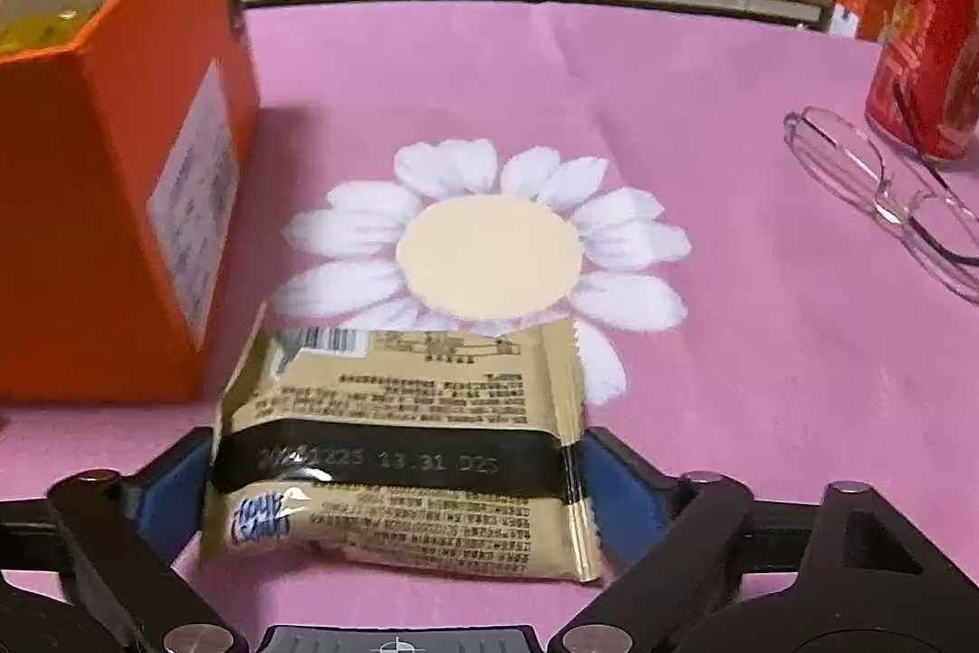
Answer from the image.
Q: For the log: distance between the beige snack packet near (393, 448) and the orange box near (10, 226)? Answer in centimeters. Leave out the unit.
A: 9.9
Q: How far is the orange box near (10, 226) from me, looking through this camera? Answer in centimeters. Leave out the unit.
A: 13.1
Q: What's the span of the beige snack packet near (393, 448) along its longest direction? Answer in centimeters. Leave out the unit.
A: 8.3
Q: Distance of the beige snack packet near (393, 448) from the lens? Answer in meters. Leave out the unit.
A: 0.145
